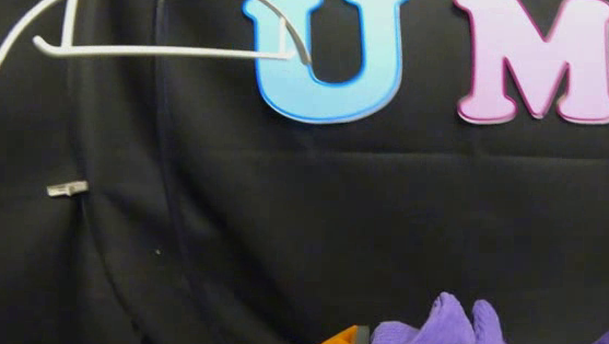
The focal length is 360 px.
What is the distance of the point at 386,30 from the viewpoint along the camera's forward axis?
0.564 m

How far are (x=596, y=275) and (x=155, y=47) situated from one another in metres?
0.919

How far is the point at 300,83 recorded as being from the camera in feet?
2.085

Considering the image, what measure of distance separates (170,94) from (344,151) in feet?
1.369

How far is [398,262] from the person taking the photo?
2.242ft

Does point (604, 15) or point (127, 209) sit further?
point (127, 209)

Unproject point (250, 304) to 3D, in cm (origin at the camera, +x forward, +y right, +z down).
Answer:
(82.8, -14.8, 37.6)

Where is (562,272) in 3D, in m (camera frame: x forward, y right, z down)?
(0.580, 0.547, 0.261)

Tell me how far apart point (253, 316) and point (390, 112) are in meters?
0.665

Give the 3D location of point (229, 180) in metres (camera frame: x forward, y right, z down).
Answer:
(0.739, -0.163, 0.020)

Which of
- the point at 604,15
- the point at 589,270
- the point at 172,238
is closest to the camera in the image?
the point at 604,15

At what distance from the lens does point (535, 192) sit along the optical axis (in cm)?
55.8

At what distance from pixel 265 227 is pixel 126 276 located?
513 millimetres

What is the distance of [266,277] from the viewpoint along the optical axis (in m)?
0.786

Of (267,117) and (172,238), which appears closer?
(267,117)

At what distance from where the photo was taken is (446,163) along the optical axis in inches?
23.59

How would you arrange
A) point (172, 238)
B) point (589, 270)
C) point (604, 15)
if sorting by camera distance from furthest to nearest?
point (172, 238)
point (589, 270)
point (604, 15)

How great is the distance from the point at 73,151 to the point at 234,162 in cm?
47.1

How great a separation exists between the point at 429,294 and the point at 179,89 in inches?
29.19

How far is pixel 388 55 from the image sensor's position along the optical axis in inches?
22.68

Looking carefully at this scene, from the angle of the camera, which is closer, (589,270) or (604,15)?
(604,15)

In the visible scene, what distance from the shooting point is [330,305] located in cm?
76.3

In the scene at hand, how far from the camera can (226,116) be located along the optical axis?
0.703 metres
